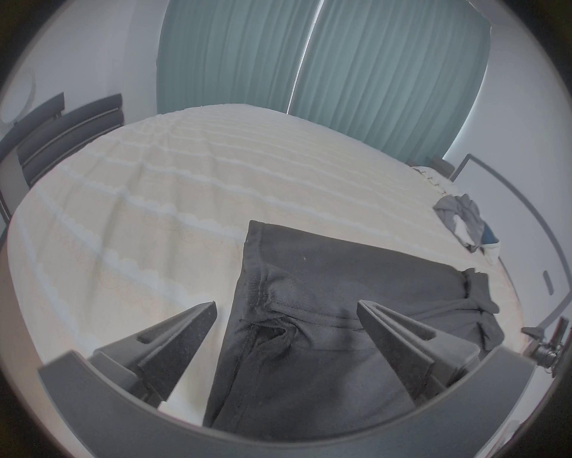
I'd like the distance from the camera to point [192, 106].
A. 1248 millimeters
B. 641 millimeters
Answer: A
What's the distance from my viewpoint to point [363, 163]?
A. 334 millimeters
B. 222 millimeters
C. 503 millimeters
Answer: C
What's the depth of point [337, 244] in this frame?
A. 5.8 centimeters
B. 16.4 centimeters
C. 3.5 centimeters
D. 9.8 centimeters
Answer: B
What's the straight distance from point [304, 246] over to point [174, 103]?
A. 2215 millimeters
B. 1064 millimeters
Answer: A
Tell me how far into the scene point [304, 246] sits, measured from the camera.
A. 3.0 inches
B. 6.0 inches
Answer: B
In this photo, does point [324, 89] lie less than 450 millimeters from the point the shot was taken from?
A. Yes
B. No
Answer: B
